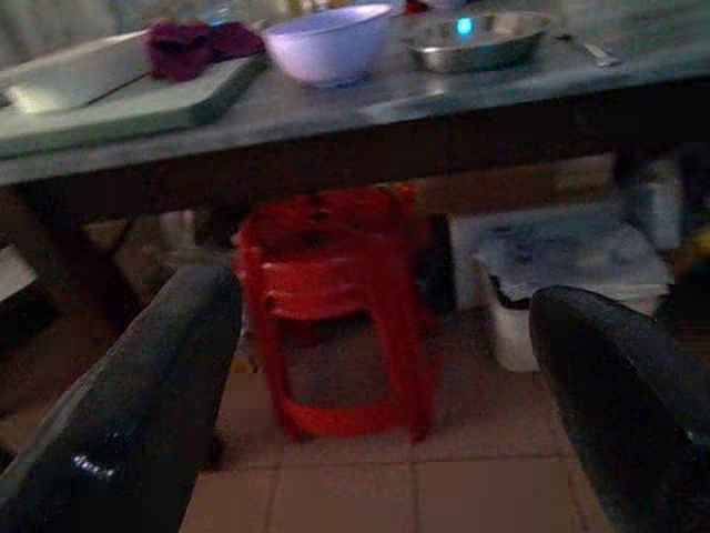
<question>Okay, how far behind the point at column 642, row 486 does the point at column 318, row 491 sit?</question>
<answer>81.7cm</answer>
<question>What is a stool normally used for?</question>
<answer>A stool is normally used for sitting on.</answer>
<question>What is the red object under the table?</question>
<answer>It is a stack of red plastic stools.</answer>
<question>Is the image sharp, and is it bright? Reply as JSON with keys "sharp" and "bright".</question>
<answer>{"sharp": false, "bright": false}</answer>
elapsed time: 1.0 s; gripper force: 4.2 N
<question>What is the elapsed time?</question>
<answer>1.0 s</answer>
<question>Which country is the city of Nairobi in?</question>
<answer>Nairobi is in Kenya.</answer>
